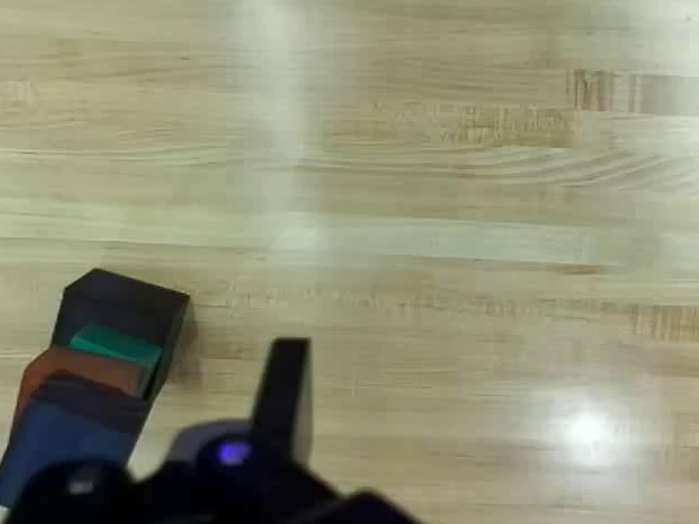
1. Estimate the distance that separates the point at <549, 106> and the point at <601, 166>. I need it in centimeters. A rough figure will do. Say it as you would aloud.
Six centimetres.
2. Tell me if the point at <598, 26> is beyond 38 centimetres from the camera. Yes or no?
Yes.
3. distance from the point at <138, 125> to the point at <598, 26>, in centimeters? A rough figure will do. Say it as you would aloud.
Thirty-one centimetres.
4. So how far away from us is the point at <279, 144> in this picture, in centimeters? A rough figure will do. Say it as you would aloud.
Fifty-five centimetres.
5. Along the viewing direction, how far away is the point at <620, 275>, in centimeters? A rough figure will do. Say it as you would aloud.
Fifty-six centimetres.
6. Check: the point at <601, 166> nearer than 90 centimetres to camera? Yes or no?
Yes.
